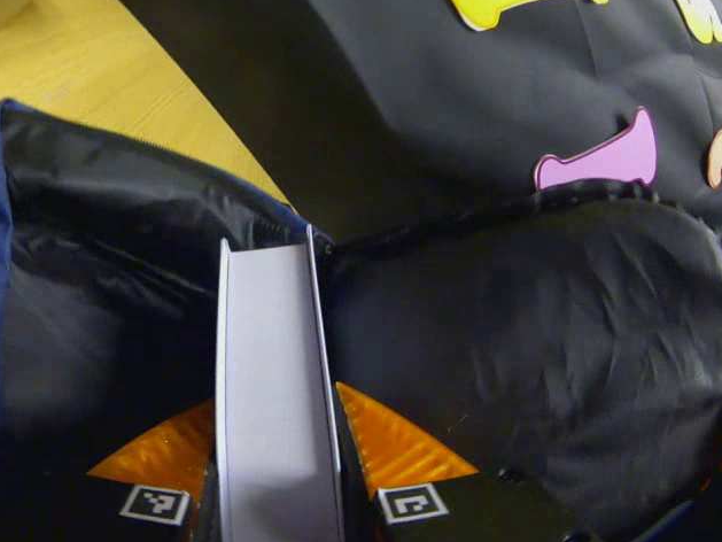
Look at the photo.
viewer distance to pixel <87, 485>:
5.4 cm
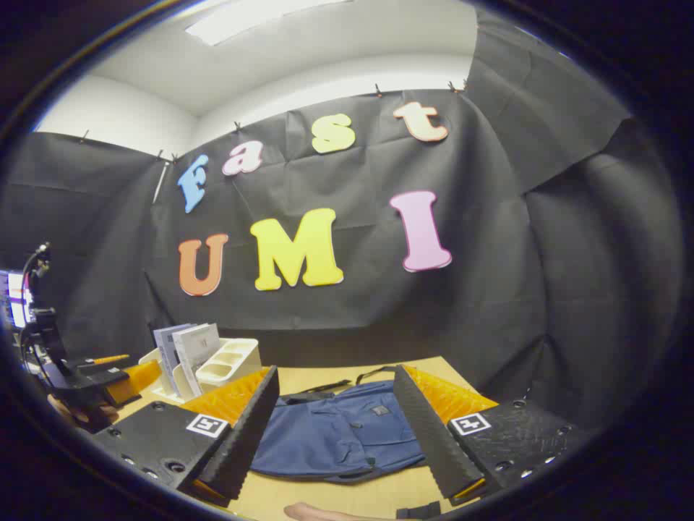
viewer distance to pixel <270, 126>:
98.4 cm
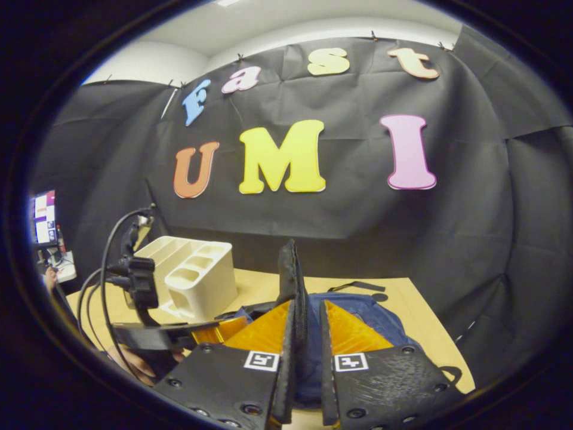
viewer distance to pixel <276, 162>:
70.3 cm
